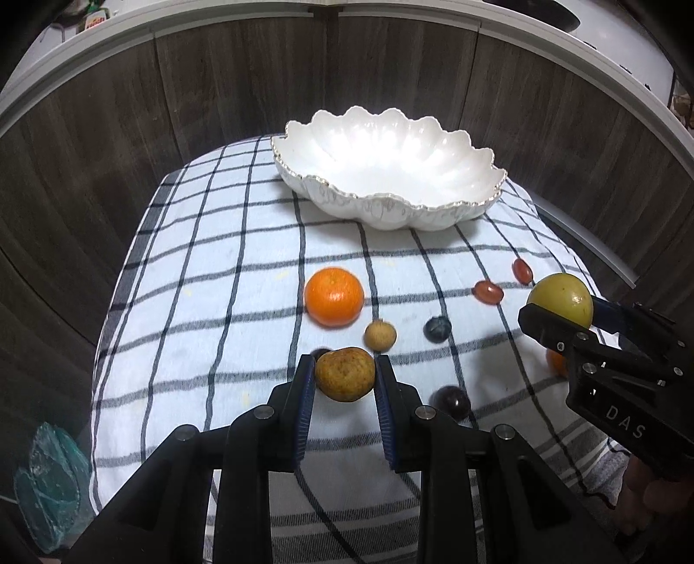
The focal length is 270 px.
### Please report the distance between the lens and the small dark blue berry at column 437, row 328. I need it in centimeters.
Maybe 19.4 centimeters.

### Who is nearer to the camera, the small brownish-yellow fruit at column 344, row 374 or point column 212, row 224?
The small brownish-yellow fruit at column 344, row 374 sits closer.

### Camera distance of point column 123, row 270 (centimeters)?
Maybe 22.7 centimeters.

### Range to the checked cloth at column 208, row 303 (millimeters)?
I'd estimate 215 millimeters.

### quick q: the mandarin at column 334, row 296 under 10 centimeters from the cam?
No.

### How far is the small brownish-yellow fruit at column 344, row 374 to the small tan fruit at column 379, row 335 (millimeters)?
The distance is about 82 millimeters.

